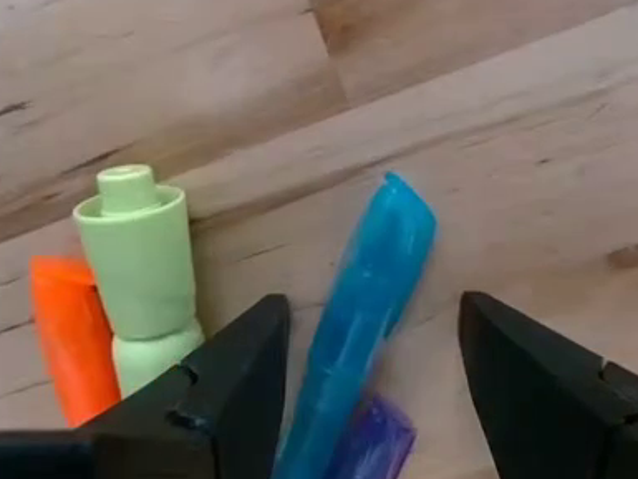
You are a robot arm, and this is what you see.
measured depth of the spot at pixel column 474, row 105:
90 millimeters.
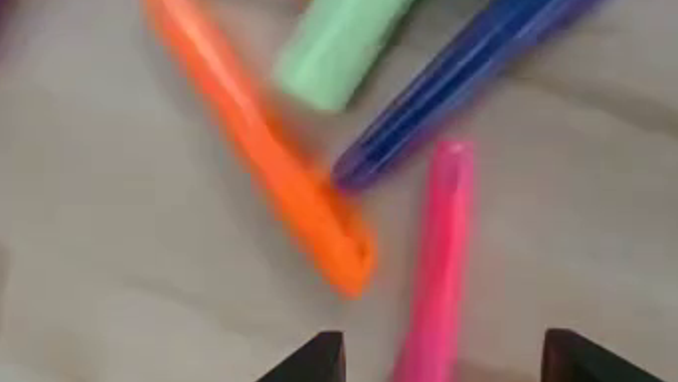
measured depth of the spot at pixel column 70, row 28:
168 millimeters.
